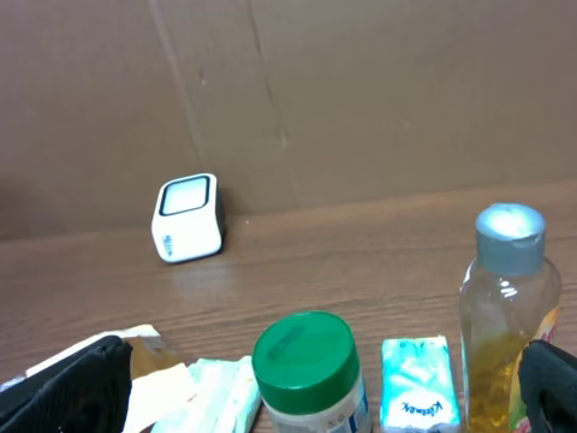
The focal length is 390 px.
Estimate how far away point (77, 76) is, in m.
0.606
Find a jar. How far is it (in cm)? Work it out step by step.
Position in the image: (305, 362)
Endpoints: (260, 388), (359, 367)
Span in the image = sqrt((359 - 260)^2 + (388 - 367)^2) = 101 px
True span: about 6.0 cm
Distance = focal length * true span / span in the image = 390 * 6.0 / 101 = 23.2 cm
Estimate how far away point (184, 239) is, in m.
0.536
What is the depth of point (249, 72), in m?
0.569
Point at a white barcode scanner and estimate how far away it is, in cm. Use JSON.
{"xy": [188, 217], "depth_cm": 53.1}
